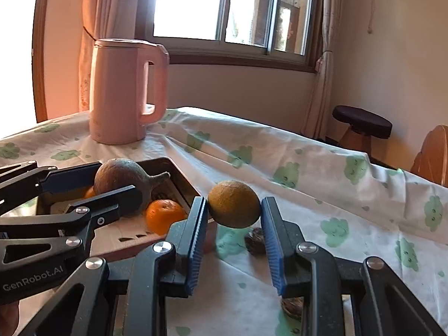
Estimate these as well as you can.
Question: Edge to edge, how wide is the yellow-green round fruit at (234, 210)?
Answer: The yellow-green round fruit at (234, 210) is roughly 2.7 cm across.

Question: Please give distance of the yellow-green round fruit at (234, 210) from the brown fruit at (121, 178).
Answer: The Euclidean distance from the yellow-green round fruit at (234, 210) to the brown fruit at (121, 178) measures 8.4 cm.

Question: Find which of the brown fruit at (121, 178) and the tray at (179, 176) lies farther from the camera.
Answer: Comparing the brown fruit at (121, 178) with the tray at (179, 176), the object at greater depth is the tray.

